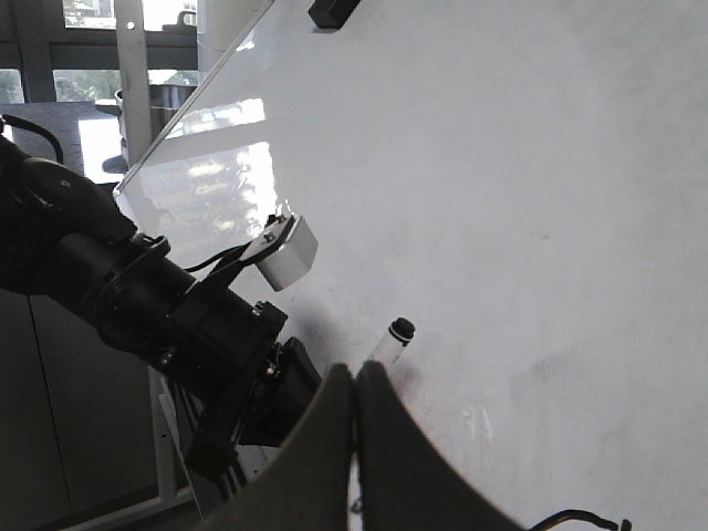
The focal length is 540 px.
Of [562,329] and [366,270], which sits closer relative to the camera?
[562,329]

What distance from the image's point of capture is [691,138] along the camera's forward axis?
1.030 feet

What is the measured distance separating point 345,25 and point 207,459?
515 mm

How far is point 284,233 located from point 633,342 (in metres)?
0.193

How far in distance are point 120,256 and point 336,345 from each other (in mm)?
175

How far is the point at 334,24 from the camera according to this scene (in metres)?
0.634

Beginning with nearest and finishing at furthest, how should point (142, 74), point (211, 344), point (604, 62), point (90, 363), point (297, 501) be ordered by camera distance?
point (297, 501), point (211, 344), point (604, 62), point (142, 74), point (90, 363)

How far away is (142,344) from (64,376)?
0.845 meters

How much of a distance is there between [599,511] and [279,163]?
1.468 feet

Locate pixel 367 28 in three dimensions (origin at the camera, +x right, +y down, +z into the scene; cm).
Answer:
(1.0, -24.7, 59.7)

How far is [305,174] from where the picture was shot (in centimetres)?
55.0

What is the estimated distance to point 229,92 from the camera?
0.767 metres

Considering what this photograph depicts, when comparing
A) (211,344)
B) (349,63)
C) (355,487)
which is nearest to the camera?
(355,487)

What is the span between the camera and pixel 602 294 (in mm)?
305

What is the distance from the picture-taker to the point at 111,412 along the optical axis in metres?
1.096

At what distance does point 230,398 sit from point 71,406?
924mm

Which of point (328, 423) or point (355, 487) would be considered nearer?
point (328, 423)

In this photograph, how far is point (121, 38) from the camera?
0.764m

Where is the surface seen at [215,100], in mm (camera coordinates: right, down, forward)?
(-207, -222, 785)

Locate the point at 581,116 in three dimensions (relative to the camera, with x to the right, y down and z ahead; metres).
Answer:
(0.150, -0.093, 0.368)

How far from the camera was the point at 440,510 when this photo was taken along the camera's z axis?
64mm

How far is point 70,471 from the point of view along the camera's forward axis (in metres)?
1.104

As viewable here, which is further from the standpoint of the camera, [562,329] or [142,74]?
[142,74]
